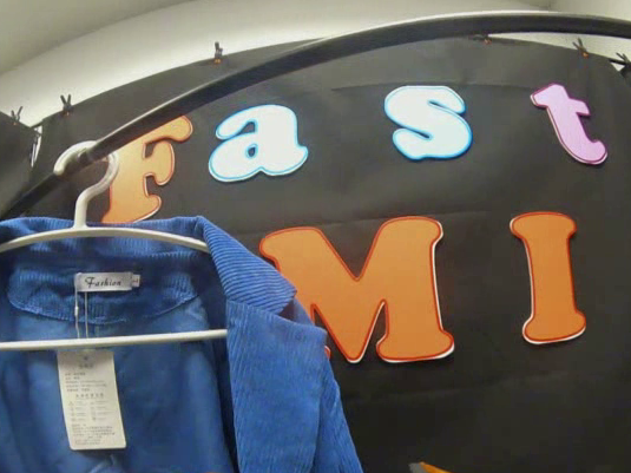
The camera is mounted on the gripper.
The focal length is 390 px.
Of the spot at (151, 222) and the spot at (395, 444), which one is farther from the camera? Reply in plain English.
The spot at (395, 444) is deeper.
Please determine how far apart the spot at (204, 320) and the spot at (304, 459) are. Reply in plain English.
Best guess: 154 millimetres.
Depth order question: does the spot at (204, 320) come after the spot at (264, 254) going away from the camera? Yes or no?
no
Is the spot at (520, 284) nearer to the camera than the spot at (304, 459), or the other way round? Reply in plain English.
The spot at (304, 459) is the nearer one.
I'd like the distance from the camera to the spot at (136, 472). Reply in plain English.
Around 240 millimetres.
